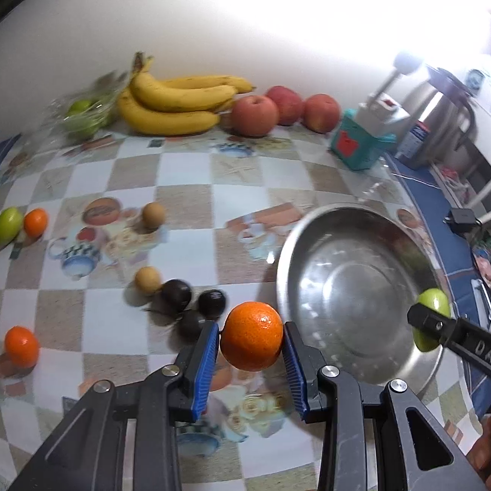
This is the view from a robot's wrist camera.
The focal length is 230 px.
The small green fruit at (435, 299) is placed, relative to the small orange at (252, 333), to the right in this shot.
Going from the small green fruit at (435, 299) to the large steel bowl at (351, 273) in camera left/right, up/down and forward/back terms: 26 mm to the left, 17 mm up and 112 mm forward.
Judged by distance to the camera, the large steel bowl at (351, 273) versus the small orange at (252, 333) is farther.
